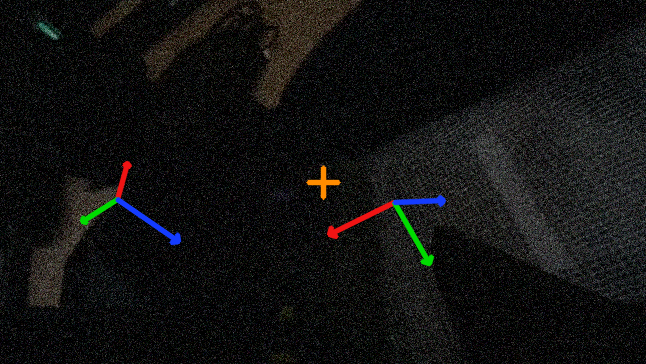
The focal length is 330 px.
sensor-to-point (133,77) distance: 0.16 metres
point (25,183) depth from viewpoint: 0.12 metres
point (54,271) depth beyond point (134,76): 0.19 metres
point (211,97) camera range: 0.14 metres
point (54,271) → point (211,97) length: 0.36 metres
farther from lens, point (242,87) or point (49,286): point (49,286)
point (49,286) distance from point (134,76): 0.32 metres
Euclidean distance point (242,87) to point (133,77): 0.06 metres
